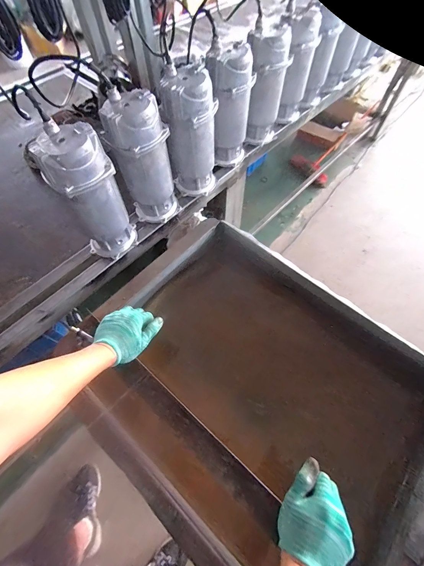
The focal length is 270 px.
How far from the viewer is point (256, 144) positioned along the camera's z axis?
971 mm

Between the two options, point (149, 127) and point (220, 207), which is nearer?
point (149, 127)

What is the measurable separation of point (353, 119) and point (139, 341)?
2.556 meters

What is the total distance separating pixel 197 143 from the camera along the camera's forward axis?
0.686m

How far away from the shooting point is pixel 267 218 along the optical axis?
1.668 m

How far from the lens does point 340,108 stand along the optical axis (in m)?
2.234

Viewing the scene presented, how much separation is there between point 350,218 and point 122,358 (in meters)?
1.869

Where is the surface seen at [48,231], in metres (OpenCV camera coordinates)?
(-0.507, -0.159, 0.828)

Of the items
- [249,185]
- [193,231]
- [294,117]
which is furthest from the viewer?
[249,185]

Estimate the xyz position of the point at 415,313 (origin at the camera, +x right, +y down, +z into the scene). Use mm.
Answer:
(1260, 186, 1660)

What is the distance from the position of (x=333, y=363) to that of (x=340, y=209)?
5.005 feet

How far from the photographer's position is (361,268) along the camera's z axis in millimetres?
1736

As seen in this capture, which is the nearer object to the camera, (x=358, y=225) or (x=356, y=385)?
(x=356, y=385)

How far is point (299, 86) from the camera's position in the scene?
93.6 cm

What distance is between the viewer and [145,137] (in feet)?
1.894

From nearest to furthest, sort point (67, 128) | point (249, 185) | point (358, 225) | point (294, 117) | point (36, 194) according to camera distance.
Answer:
1. point (67, 128)
2. point (36, 194)
3. point (294, 117)
4. point (358, 225)
5. point (249, 185)

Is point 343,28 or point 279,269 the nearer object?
point 279,269

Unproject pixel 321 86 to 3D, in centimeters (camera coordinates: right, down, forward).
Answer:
(43.4, -77.8, 106.0)

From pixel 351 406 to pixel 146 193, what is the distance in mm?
766

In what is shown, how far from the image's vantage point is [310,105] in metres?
1.072

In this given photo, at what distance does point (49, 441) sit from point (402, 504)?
1.411m

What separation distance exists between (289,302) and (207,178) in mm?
456

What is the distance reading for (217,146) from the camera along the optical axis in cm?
84.5
